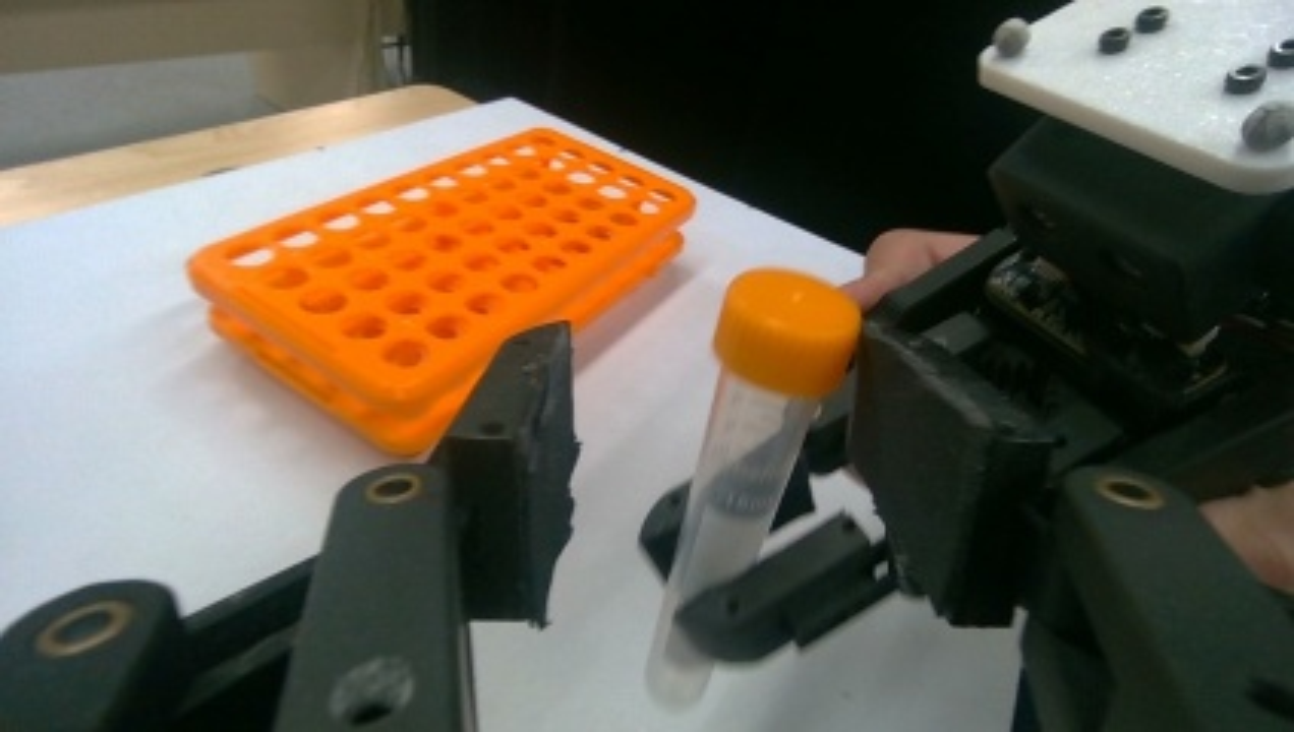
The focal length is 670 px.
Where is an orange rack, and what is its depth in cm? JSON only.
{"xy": [370, 294], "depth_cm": 27.1}
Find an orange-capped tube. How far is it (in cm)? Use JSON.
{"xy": [788, 327], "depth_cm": 9.4}
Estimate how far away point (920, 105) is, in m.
0.91
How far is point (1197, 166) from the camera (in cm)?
9.0
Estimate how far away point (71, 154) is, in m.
1.56
